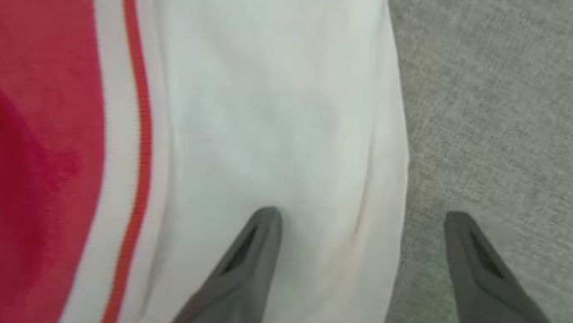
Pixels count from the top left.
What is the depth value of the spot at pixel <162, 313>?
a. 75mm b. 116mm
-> b
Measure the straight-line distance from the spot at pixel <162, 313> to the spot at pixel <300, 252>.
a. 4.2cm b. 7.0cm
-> a
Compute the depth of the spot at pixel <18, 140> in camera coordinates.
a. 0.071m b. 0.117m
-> b
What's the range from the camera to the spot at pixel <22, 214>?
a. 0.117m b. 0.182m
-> a
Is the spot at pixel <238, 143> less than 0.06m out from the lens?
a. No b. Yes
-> a
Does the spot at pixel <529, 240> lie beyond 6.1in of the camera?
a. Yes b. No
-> b
